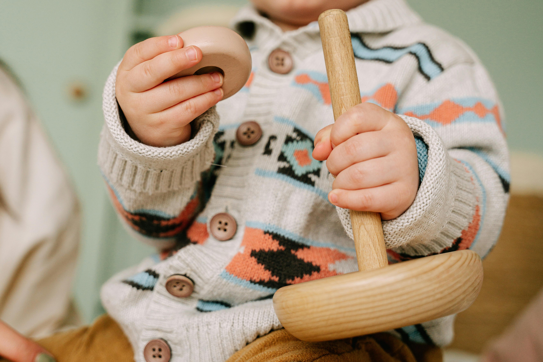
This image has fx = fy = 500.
Q: What would you say the width of the wooden toy located at (373, 278) is? Round it. Write numbers in words.
A: Ten centimetres
Q: How long is the wooden dowel rod, as best you can tell? Round it. Write numbers in words.
A: Fourteen centimetres
Q: Compute the real length of the wooden toy located at (373, 278). Round it. Write numbers in words.
A: Fifteen centimetres
Q: Depth reading at the wooden dowel rod? Round it. Write numbers in words.
A: Twenty-seven centimetres
